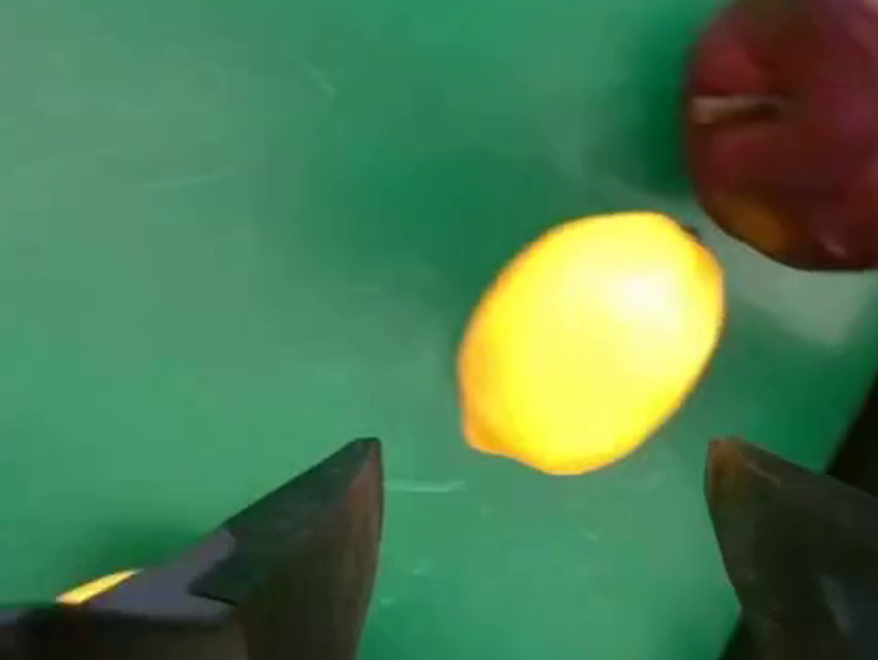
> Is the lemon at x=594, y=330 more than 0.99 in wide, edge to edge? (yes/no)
Yes.
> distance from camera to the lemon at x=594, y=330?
139 mm.
